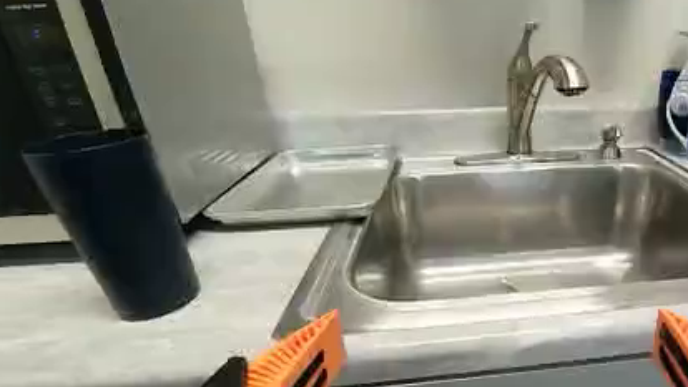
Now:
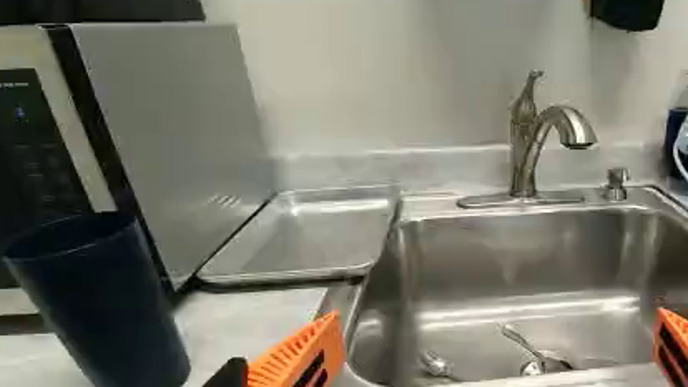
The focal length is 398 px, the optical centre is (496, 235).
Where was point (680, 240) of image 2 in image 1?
[673, 195]
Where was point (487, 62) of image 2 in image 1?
[484, 22]
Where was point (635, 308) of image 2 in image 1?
[629, 263]
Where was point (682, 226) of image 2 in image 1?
[674, 182]
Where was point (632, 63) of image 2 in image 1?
[625, 26]
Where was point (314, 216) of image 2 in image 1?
[315, 172]
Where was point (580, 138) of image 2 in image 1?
[575, 83]
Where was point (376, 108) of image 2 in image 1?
[375, 68]
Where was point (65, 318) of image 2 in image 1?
[82, 222]
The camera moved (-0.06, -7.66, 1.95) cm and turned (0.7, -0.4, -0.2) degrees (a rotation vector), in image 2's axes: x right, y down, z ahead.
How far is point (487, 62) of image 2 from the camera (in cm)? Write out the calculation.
Same point in image 1: (484, 22)
Lens distortion: small
With the camera's turn undone = (484, 22) rotated by (-0.7, 0.4, 0.2) degrees = (488, 28)
Shift in y = 28 − 62 = -34 px
Pixels from centre = 28 − 235 = -207 px
Depth = (focal length × move down − pixels from centre × move ahead) / shift = (398 × (-7.66) − (-207) × 1.95) / (-34) = (-3048.68 − (-403.65)) / (-34) = -2645.03 / (-34) = 77.8 cm
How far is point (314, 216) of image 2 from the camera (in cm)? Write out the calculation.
Same point in image 1: (315, 172)
Lens distortion: small
With the camera's turn undone = (315, 172) rotated by (-0.7, 0.4, 0.2) degrees = (319, 177)
Shift in y = 177 − 216 = -39 px
Pixels from centre = 177 − 235 = -58 px
Depth = (focal length × move down − pixels from centre × move ahead) / shift = (398 × (-7.66) − (-58) × 1.95) / (-39) = (-3048.68 − (-113.1)) / (-39) = -2935.58 / (-39) = 75.3 cm
